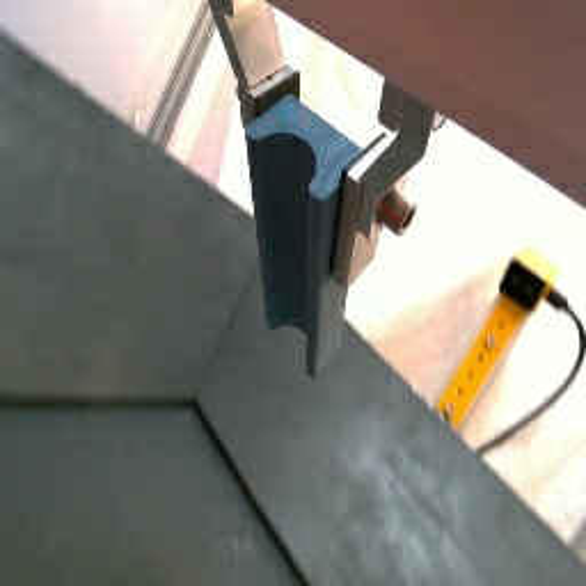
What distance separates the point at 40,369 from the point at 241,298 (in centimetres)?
25.5

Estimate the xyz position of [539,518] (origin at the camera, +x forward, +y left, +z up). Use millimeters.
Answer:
(345, -246, -163)

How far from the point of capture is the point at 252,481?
1.158 feet

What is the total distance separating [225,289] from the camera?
18.28 inches

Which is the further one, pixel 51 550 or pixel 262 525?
pixel 262 525

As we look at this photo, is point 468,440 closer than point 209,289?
No

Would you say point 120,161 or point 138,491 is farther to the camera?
point 120,161

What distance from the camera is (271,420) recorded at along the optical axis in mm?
390

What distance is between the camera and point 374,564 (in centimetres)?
31.6

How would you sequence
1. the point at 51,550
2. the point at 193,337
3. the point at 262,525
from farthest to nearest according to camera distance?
1. the point at 193,337
2. the point at 262,525
3. the point at 51,550

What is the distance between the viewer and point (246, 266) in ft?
1.664

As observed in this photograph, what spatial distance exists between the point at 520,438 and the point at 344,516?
0.258 metres

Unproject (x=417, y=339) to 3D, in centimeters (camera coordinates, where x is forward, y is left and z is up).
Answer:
(52.4, -19.3, -4.9)

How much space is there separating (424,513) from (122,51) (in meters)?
0.876

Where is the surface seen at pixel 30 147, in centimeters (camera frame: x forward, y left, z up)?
(28.0, 20.1, 8.7)

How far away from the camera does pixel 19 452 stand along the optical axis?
23.7 centimetres

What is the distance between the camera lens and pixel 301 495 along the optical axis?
34.7 centimetres

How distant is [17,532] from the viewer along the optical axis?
203 millimetres

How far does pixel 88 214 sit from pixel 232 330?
0.198 metres

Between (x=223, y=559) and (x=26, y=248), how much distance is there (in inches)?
9.30

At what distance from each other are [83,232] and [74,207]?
0.68 inches

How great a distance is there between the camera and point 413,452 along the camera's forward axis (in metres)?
0.375

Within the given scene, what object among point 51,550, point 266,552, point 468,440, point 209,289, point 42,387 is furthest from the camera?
point 468,440
